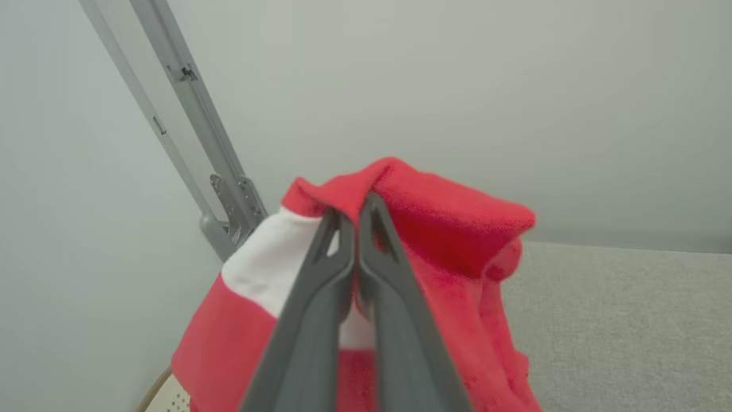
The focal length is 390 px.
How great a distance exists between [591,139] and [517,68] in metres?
0.169

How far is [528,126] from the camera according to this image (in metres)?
0.631

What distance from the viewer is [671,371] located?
0.306m

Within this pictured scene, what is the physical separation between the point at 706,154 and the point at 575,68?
0.244 m

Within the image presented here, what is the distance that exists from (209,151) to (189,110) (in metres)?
0.095

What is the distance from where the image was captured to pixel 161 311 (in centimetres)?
65.6

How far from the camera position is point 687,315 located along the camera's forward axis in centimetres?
33.9

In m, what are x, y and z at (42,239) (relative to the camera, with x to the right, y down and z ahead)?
(-0.392, 0.042, 0.445)

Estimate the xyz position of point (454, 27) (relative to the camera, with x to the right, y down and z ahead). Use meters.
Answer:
(0.128, -0.258, 0.555)

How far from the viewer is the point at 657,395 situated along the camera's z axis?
29.5 cm

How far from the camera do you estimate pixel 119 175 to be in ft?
1.817

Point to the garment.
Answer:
(463, 244)

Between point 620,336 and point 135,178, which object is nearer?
point 620,336

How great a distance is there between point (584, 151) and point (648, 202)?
15.2cm

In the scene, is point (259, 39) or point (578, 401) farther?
point (259, 39)

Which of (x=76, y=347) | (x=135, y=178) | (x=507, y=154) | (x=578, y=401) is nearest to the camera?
(x=578, y=401)

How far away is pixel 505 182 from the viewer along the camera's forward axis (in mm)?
716

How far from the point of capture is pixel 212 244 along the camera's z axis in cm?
79.8
